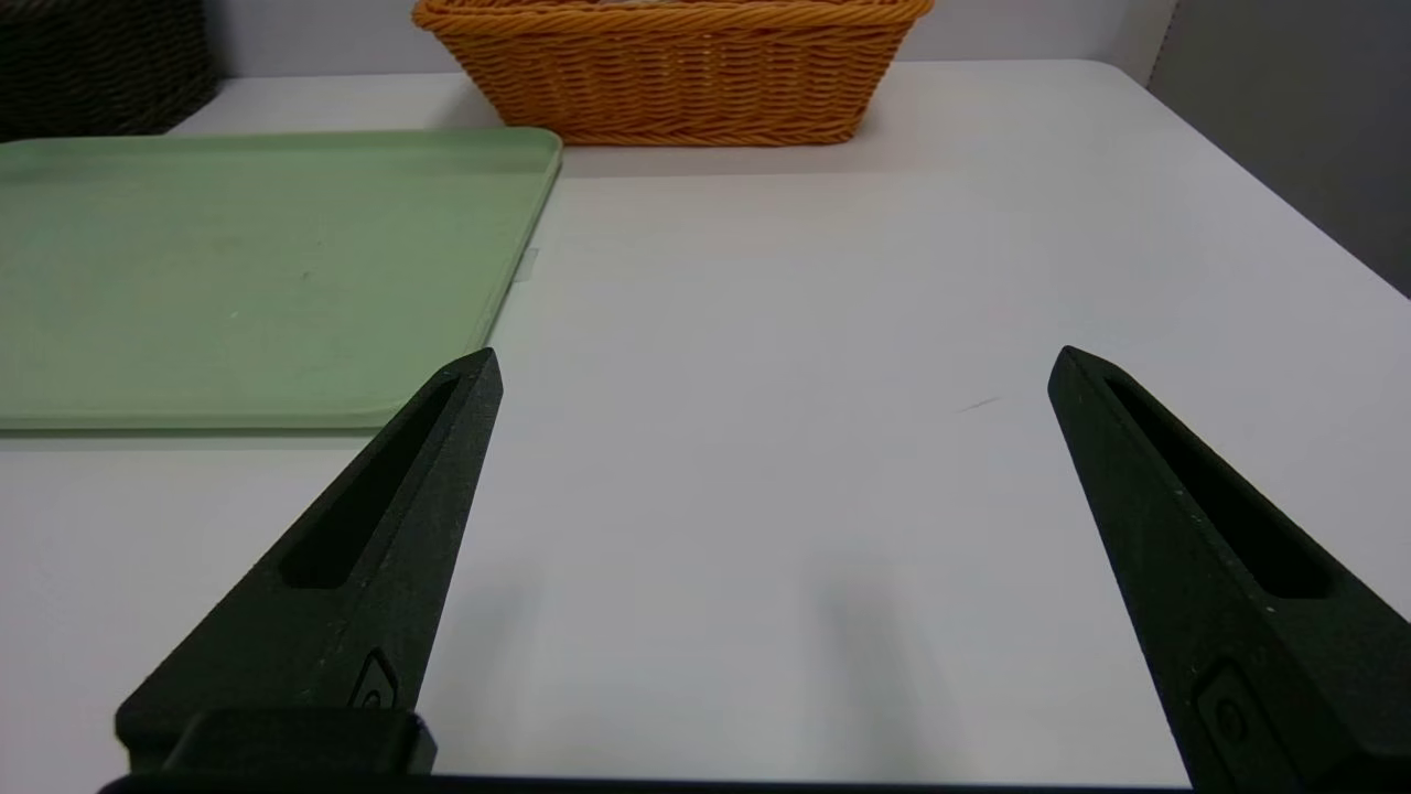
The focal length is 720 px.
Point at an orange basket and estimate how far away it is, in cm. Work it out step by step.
Location: (672, 78)
Endpoints: (466, 73), (884, 73)
Apparent size = 884 - 466 = 418 px
Actual size ≈ 24.5 cm
Depth = focal length * actual size / apparent size = 720 * 24.5 / 418 = 42.2 cm
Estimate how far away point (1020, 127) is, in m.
0.473
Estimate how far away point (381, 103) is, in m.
0.549
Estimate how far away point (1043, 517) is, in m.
0.232
